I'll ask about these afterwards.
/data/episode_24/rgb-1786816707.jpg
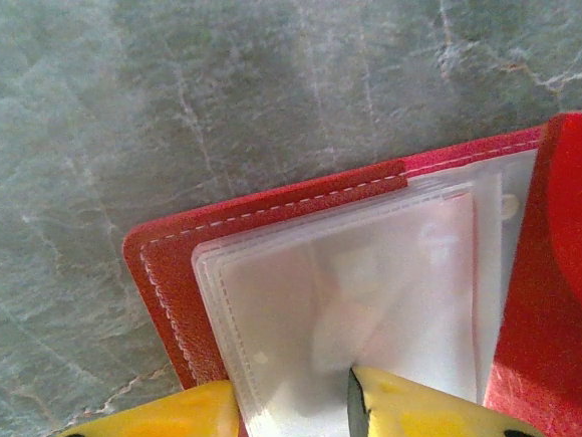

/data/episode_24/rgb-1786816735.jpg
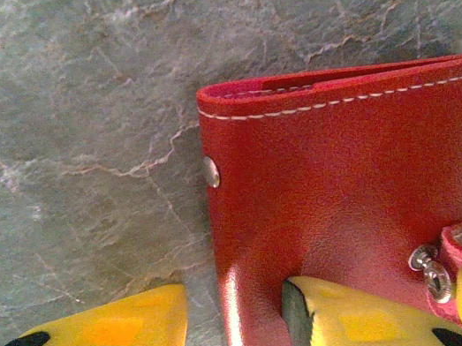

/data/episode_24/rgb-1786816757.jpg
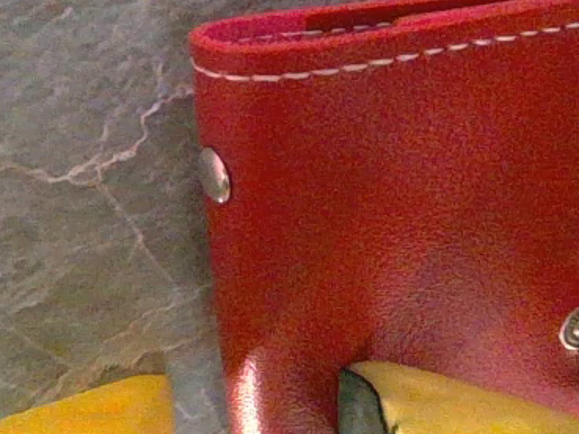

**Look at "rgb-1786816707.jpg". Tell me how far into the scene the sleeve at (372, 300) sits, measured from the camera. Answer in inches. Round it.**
3 in

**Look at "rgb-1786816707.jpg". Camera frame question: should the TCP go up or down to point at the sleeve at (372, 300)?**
up

